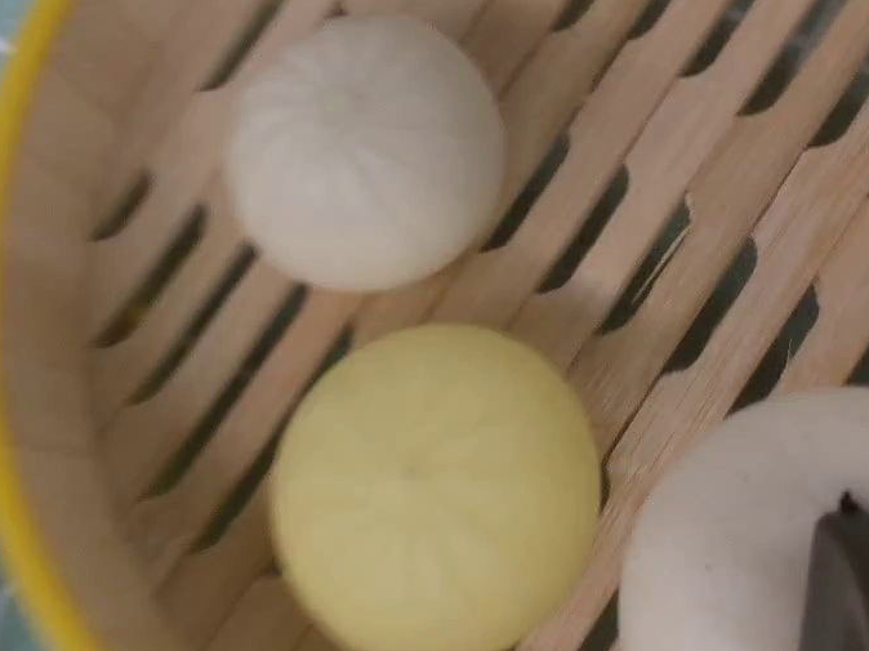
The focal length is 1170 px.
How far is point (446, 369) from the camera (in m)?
0.218
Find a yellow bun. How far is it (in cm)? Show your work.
Location: (436, 499)
Opposite edges: (307, 613), (563, 379)
Span in the image = √((563 − 307)² + (613 − 379)²) = 347 px
Real span ≈ 6.4 cm
Distance from the camera = focal length × real span ÷ span in the image = 1170 × 6.4 ÷ 347 = 21.6 cm
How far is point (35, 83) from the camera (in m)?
0.241
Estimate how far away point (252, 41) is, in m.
0.274
